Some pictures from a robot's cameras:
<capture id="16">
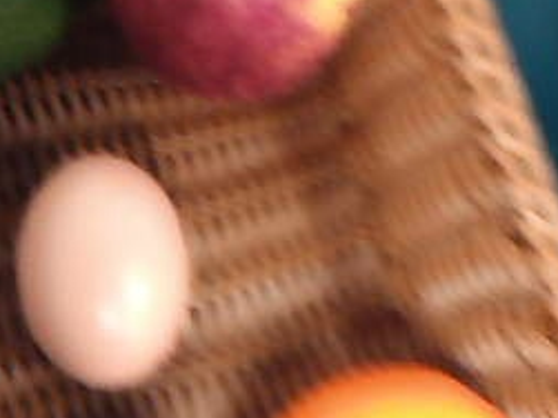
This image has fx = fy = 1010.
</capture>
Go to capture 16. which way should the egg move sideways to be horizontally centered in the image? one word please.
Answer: Right.
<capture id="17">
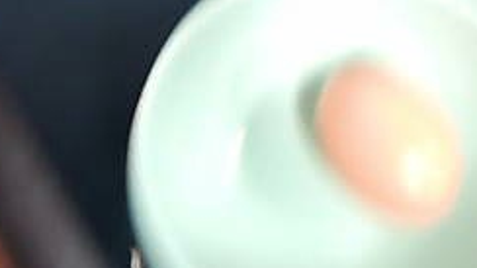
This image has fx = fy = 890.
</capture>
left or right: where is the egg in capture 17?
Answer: Right.
